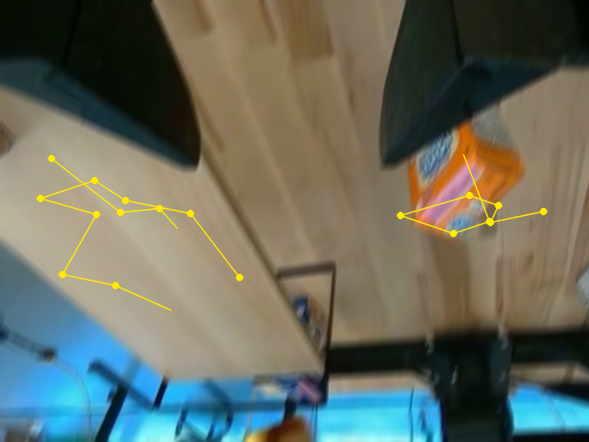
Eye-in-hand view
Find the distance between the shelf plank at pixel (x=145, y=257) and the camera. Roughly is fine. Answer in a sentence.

It's about 319 millimeters away.

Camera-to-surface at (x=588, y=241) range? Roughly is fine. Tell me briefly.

Looks like 438 millimeters.

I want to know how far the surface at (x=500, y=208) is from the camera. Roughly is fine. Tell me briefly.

Looks like 422 millimeters.

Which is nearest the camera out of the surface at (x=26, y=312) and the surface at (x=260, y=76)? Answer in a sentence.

The surface at (x=260, y=76) is nearer the lens.

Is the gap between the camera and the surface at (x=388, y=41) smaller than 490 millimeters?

Yes

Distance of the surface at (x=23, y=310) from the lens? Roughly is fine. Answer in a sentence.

It's 2502 millimeters away.

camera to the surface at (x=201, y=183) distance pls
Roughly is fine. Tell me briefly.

Estimated at 259 millimeters.

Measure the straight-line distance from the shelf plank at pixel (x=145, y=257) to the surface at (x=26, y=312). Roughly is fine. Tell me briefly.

~2723 millimeters

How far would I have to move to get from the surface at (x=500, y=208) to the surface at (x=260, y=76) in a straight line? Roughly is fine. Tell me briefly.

288 millimeters or so.

